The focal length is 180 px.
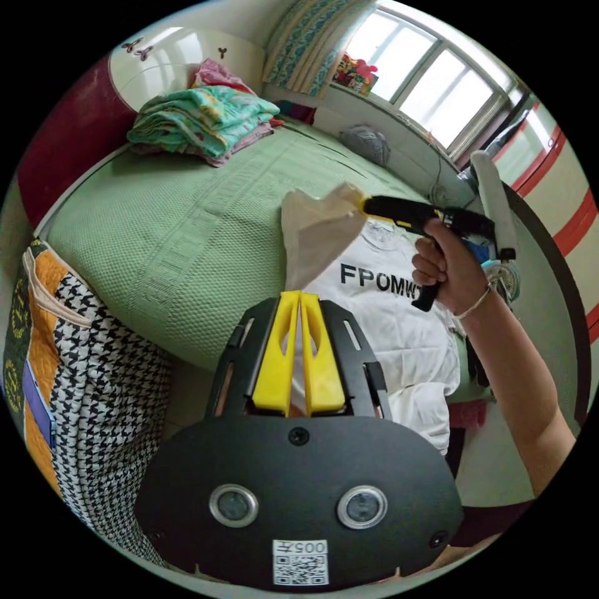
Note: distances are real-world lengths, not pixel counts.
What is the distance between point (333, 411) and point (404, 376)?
1.111 ft

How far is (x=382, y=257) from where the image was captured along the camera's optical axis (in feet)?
1.36

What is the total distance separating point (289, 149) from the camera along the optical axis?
56.0 cm

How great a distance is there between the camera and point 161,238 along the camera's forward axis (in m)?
0.23

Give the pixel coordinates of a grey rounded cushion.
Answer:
(367, 143)

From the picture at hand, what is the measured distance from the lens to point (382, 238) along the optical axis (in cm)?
44.8

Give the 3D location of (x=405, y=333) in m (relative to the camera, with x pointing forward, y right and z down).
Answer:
(0.347, 0.228, 0.064)

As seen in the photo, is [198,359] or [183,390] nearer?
[198,359]

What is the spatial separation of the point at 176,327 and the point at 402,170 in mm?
1778

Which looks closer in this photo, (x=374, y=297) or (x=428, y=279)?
(x=428, y=279)

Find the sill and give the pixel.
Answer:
(388, 107)

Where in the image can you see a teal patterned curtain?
[312, 44]

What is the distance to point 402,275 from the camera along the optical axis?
0.41m

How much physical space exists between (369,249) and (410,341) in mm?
239

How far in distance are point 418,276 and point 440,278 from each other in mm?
31

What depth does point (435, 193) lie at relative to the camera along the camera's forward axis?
1.10 metres

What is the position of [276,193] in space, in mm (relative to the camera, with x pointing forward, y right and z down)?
(379, -65, -273)

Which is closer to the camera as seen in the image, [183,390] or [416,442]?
[416,442]

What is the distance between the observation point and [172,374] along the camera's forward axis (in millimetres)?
501

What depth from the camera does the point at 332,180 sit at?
52.2 centimetres

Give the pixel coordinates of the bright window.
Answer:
(430,81)
